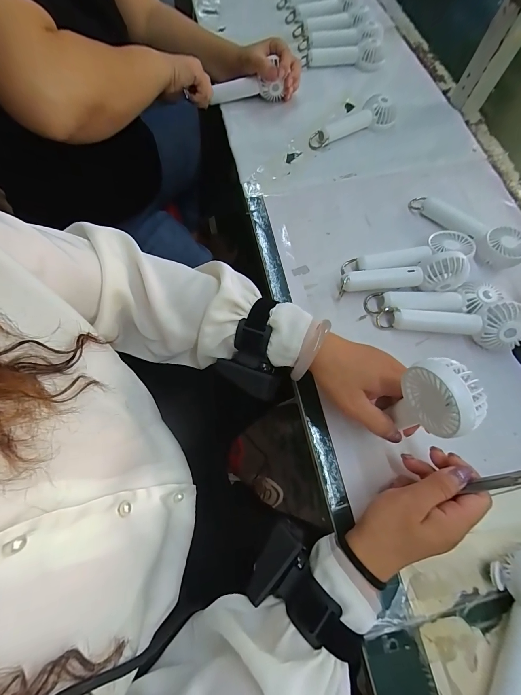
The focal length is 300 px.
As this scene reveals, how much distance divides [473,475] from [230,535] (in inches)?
14.68

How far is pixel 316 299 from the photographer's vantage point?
0.395m

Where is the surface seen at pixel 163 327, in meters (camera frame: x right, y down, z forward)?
(-0.102, -0.021, 0.317)

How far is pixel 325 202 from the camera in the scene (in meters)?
0.457

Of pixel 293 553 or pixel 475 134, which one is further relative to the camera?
pixel 475 134

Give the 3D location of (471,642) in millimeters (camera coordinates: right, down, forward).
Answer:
(189, 264, 270)

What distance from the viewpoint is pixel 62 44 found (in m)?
0.288

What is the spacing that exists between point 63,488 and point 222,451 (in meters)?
0.376

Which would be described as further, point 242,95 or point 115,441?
point 242,95

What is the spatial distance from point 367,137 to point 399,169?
3.24 inches

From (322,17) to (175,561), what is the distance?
961 mm

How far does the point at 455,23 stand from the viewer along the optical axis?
654 mm

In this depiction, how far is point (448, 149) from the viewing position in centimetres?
50.3

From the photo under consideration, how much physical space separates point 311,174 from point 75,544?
1.750 ft

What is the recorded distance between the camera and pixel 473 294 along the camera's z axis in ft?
1.217

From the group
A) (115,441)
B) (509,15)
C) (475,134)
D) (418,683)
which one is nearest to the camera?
(115,441)

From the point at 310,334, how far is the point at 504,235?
0.332 meters

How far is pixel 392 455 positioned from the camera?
1.079 feet

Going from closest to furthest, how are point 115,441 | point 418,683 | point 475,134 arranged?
point 115,441 < point 418,683 < point 475,134

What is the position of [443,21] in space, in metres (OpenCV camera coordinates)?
(0.402, -0.714, 0.661)

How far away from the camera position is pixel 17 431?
6.45 inches

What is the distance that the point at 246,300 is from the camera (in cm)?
30.4

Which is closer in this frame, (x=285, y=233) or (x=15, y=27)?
(x=15, y=27)
